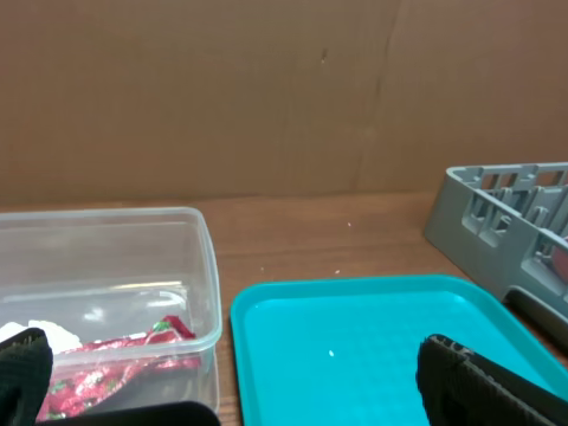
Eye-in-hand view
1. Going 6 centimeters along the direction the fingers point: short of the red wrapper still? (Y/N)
Y.
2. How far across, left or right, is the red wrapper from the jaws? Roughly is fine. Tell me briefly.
Close to 12 centimeters left.
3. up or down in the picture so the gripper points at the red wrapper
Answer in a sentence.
Move down in the image.
